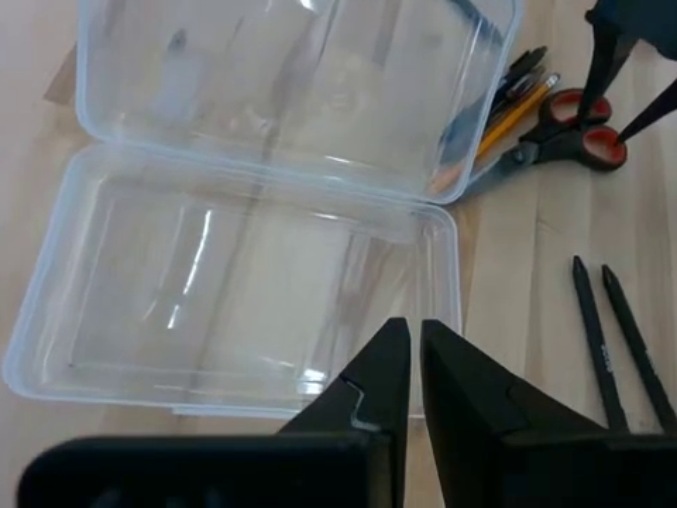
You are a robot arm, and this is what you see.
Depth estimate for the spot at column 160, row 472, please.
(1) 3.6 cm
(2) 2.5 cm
(1) 3.6 cm
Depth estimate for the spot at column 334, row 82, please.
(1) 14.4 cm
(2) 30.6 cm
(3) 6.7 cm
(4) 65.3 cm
(2) 30.6 cm
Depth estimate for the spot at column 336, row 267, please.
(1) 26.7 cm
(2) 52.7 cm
(1) 26.7 cm
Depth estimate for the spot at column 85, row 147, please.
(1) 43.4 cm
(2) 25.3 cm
(2) 25.3 cm
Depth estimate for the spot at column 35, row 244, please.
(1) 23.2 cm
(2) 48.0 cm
(1) 23.2 cm
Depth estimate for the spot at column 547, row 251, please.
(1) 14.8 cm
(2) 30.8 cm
(2) 30.8 cm
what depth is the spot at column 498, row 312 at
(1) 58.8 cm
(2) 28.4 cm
(2) 28.4 cm
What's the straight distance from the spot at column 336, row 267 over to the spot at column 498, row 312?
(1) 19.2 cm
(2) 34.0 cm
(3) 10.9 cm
(3) 10.9 cm
